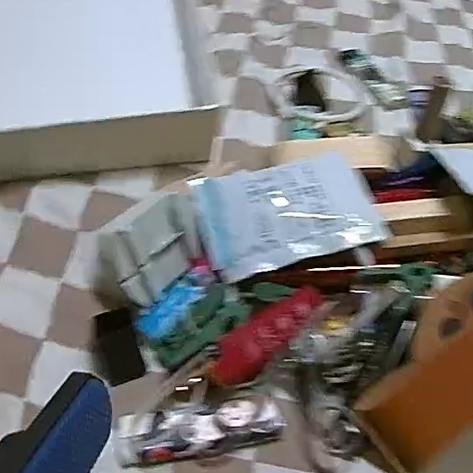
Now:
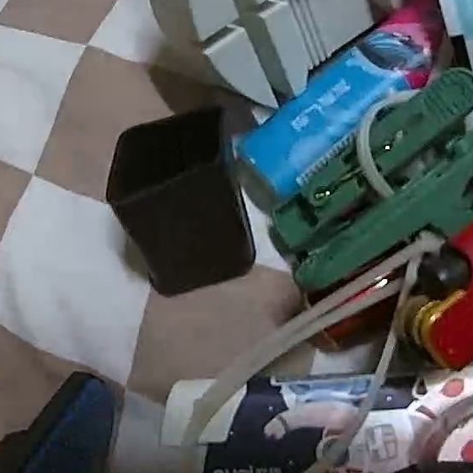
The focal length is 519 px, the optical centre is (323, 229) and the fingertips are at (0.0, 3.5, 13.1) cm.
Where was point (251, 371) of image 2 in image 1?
[149, 408]
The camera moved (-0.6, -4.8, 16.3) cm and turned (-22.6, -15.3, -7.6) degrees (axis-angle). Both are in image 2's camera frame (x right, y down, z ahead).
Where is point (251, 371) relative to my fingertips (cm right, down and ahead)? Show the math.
In image 1: (149, 408)
Lens distortion: too large to triangulate
Depth ≈ 10.0 cm
Right of the camera = (x − centre x) × depth / focal length = (251 − 323) × 10.0 / 519 = -1.4 cm
Down from the camera = (y − centre y) × depth / focal length = (371 − 229) × 10.0 / 519 = 2.7 cm
Offset = (right, down, depth) − fingertips = (-1.4, 2.7, 10.0) − (0.0, 3.5, 13.1) = (-1.4, -0.8, -3.1) cm
Would closing now pinch that exact spot? maybe
